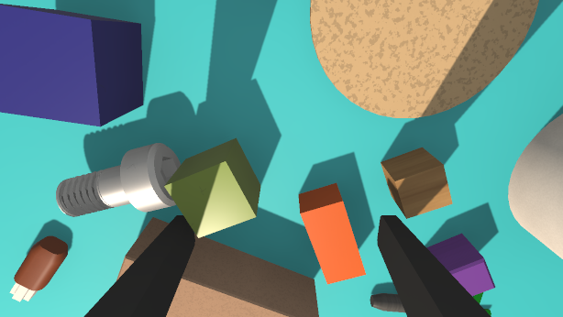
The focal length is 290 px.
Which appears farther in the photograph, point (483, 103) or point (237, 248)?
point (237, 248)

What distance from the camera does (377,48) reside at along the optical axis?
12.9 centimetres

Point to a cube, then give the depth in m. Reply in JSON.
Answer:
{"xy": [215, 189], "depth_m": 0.127}

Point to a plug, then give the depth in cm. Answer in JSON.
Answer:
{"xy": [387, 302], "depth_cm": 18.1}

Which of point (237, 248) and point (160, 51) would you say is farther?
point (237, 248)

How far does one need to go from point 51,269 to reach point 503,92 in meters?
0.258

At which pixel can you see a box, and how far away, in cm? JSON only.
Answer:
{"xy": [232, 286], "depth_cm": 15.1}

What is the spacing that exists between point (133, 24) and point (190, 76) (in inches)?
1.19

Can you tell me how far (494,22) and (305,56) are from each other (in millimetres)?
80

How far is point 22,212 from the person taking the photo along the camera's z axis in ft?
0.552

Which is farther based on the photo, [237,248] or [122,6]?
[237,248]

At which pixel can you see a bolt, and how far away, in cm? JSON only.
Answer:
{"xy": [134, 180], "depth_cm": 12.6}

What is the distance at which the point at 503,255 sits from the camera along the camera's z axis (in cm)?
17.8

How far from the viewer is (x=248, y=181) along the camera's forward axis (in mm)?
142

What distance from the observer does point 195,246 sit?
0.163m

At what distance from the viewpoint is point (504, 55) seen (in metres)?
0.130

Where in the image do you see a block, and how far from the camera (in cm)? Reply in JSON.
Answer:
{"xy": [331, 234], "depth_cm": 14.9}

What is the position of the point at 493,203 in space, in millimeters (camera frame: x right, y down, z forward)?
(118, 25, 164)

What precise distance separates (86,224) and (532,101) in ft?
0.802

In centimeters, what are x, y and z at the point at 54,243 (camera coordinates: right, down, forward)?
(-13.1, 4.9, 17.0)

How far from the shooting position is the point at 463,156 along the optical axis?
15.3cm

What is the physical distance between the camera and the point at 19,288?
0.175 metres
